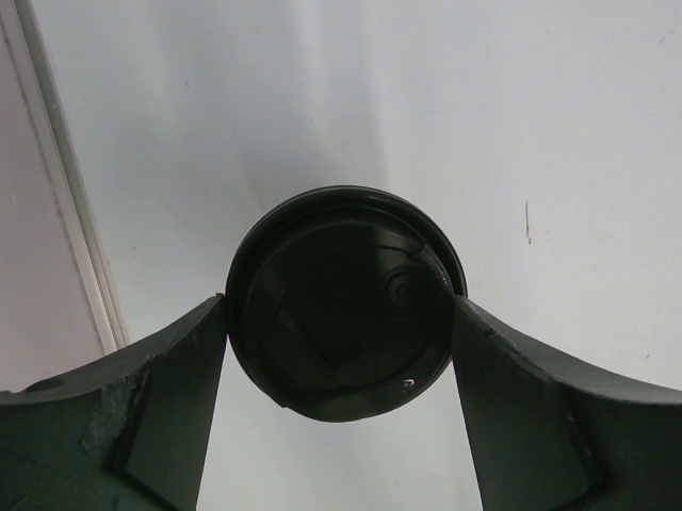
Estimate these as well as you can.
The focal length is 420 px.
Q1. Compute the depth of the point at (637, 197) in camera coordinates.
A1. Its depth is about 23.5 centimetres.

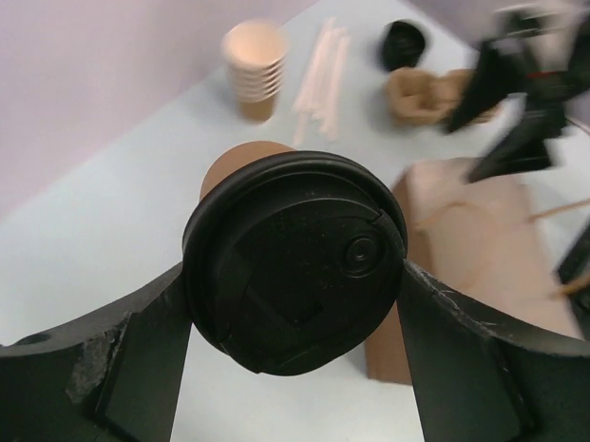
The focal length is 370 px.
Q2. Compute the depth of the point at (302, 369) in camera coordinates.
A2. Its depth is about 14.8 centimetres.

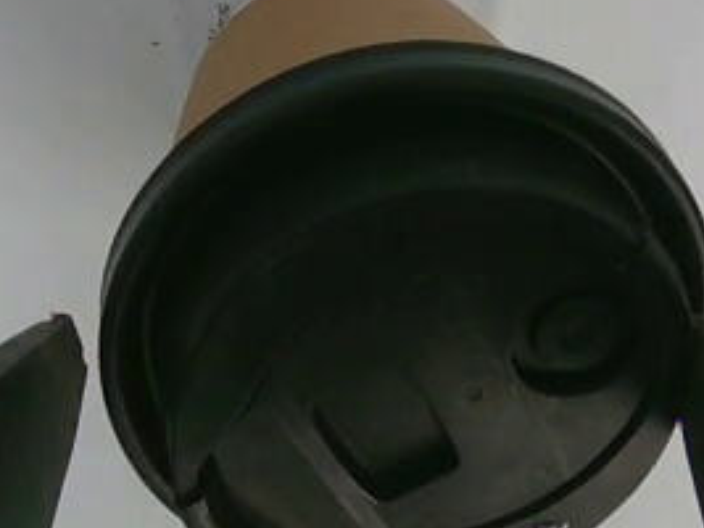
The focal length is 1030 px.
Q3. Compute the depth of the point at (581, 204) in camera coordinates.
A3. Its depth is about 12.4 centimetres.

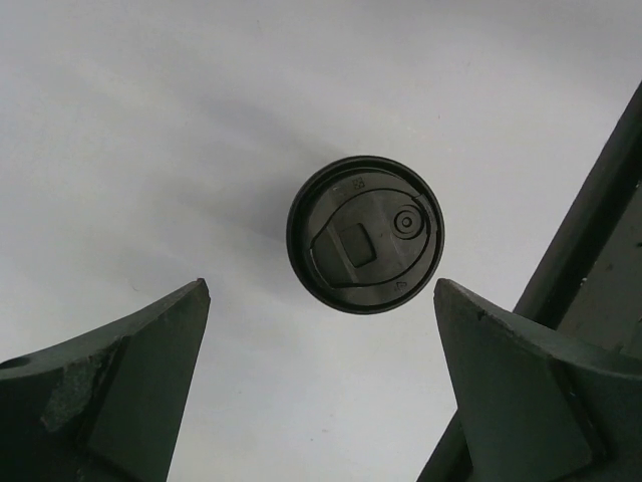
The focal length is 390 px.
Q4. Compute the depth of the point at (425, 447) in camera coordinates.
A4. Its depth is about 33.7 centimetres.

